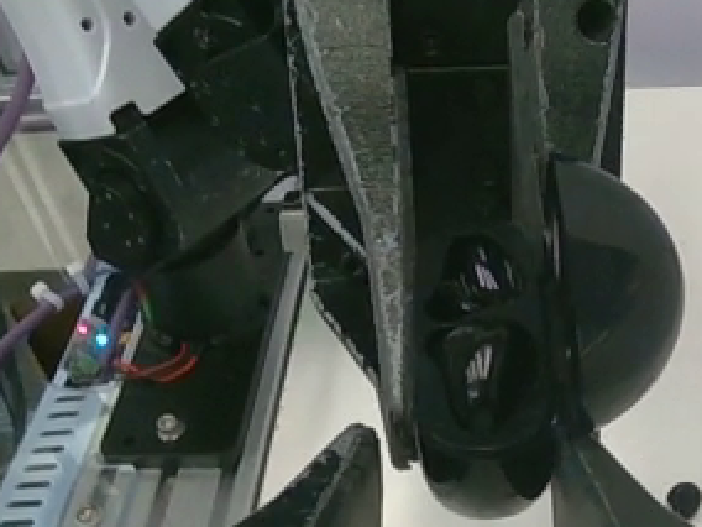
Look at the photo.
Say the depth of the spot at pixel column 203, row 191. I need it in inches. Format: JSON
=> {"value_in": 17.8}
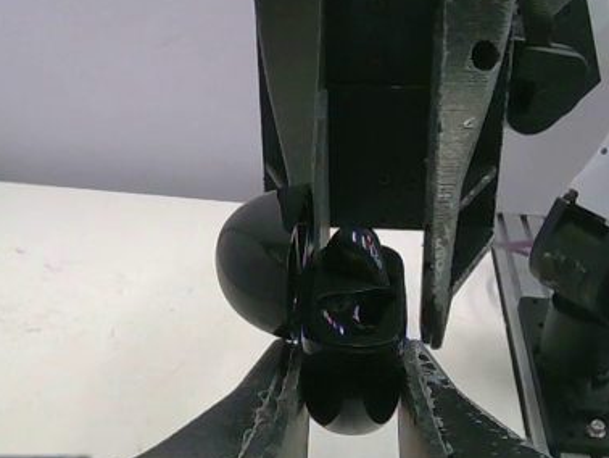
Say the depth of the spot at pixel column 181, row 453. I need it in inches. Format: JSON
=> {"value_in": 3.2}
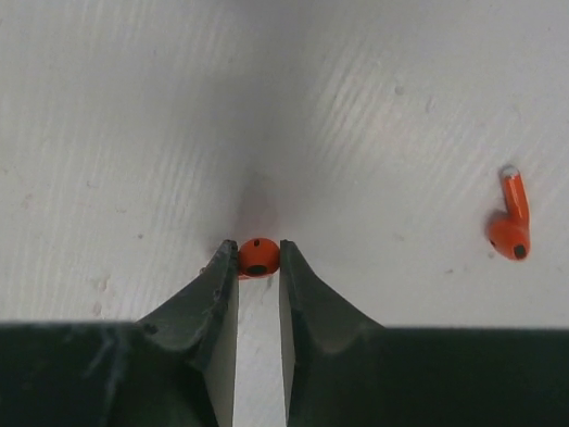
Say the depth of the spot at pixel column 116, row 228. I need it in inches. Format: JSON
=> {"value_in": 6.1}
